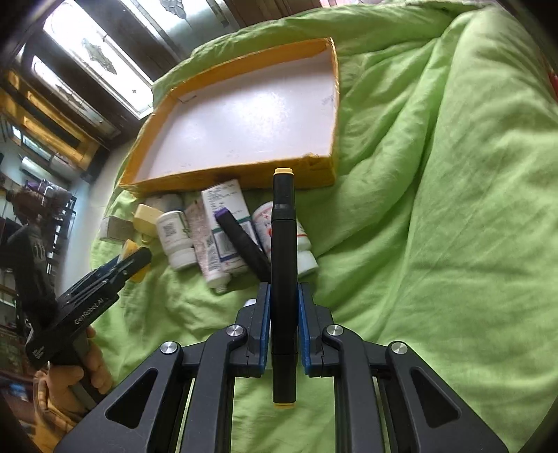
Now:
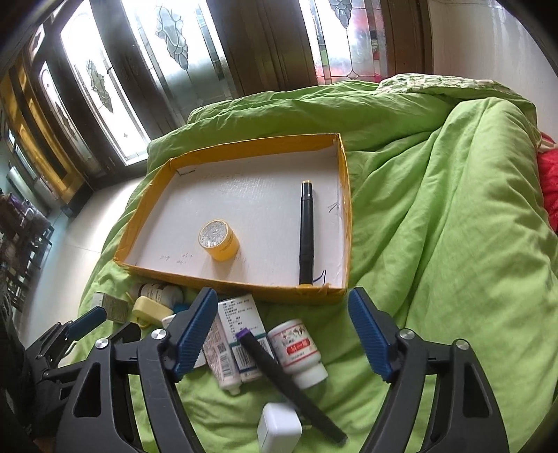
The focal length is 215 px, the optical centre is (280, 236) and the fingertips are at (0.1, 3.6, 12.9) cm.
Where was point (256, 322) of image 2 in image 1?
[240, 206]
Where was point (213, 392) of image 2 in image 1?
[200, 292]
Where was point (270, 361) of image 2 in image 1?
[248, 242]
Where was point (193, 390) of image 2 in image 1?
[182, 293]
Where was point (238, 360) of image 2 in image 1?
[220, 247]
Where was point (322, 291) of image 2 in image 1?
[303, 161]
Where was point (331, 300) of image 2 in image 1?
[320, 179]
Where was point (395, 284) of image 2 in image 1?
[393, 164]
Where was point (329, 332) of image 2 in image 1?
[321, 219]
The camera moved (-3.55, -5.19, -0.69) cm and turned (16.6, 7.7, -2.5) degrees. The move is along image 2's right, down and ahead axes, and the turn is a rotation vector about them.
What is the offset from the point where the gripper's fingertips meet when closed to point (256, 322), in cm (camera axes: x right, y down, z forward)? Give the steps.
In image 1: (240, 206)
Lens distortion: too large to triangulate
Depth: about 17.7 cm
Right of the camera: about -2.1 cm
Down from the camera: about 7.6 cm
From the fingertips = (right, down, depth) - fingertips = (-2.1, 7.6, 17.7) - (0.1, 3.6, 12.9) = (-2.2, 4.0, 4.8) cm
Is that point where the fingertips would close? no
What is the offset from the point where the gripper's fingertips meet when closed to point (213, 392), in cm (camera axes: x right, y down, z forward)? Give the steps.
In image 1: (200, 292)
Lens distortion: too large to triangulate
Depth: about 15.6 cm
Right of the camera: about -6.3 cm
Down from the camera: about 14.8 cm
From the fingertips = (right, down, depth) - fingertips = (-6.3, 14.8, 15.6) - (0.1, 3.6, 12.9) = (-6.4, 11.2, 2.7) cm
Is that point where the fingertips would close? no
